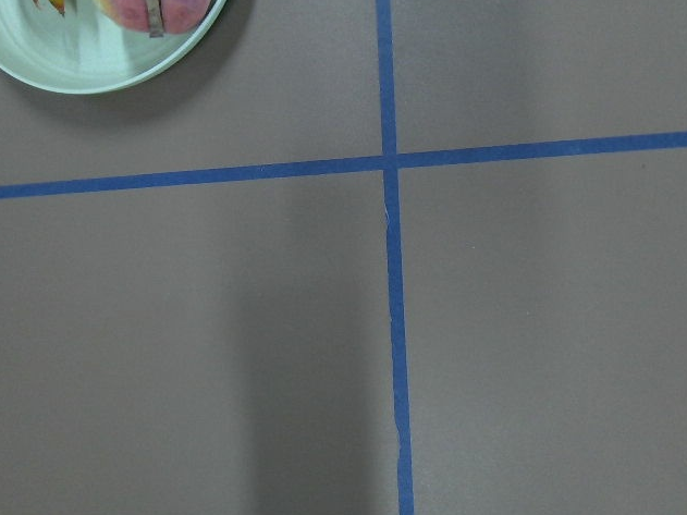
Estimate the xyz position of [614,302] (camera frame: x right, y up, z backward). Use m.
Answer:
(0.181, -0.030, -0.335)

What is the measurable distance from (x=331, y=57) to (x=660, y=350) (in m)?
0.302

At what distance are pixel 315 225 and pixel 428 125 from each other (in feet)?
0.351

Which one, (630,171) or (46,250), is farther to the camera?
(46,250)

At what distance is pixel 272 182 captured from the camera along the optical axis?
1.209 ft

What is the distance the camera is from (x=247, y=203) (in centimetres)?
37.1

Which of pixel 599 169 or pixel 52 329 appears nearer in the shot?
pixel 599 169

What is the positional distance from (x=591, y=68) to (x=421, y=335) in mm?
216

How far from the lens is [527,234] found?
1.126 feet

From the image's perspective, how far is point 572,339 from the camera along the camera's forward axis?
1.110 ft

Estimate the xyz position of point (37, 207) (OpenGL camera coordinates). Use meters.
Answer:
(-0.240, 0.039, -0.394)

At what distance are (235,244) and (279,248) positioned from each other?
0.109 ft

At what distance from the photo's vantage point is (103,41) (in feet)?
1.258

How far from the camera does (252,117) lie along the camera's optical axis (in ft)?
1.218

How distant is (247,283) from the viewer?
1.214 ft

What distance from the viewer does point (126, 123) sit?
384 mm

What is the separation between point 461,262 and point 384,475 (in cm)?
15.9

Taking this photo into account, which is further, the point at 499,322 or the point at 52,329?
the point at 52,329

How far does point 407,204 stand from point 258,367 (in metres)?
0.160

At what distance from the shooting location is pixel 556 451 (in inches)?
13.32

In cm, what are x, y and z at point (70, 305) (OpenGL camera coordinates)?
(-21.1, -3.7, -38.9)
